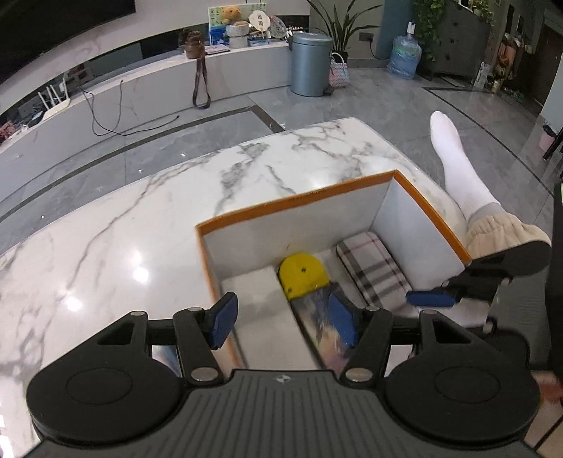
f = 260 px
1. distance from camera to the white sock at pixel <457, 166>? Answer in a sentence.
I'd estimate 399 mm.
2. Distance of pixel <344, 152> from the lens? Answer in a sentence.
It's roughly 469 mm from the lens.
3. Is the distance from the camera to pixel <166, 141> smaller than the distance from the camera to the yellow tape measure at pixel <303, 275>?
no
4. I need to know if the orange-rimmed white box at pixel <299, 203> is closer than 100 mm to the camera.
no
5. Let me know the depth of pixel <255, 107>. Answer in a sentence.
I'd say 1392 mm.
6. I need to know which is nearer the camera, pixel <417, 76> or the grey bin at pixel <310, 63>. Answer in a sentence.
That would be the grey bin at pixel <310, 63>.
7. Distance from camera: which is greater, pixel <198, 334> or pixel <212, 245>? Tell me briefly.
Farther: pixel <212, 245>
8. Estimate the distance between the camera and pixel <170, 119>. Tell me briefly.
About 1330 mm from the camera.
